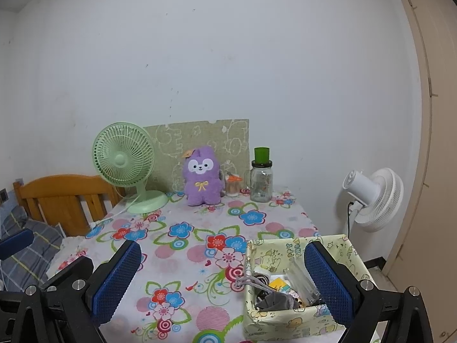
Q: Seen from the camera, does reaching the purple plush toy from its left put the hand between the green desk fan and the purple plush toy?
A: yes
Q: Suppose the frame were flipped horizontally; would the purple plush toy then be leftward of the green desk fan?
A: yes
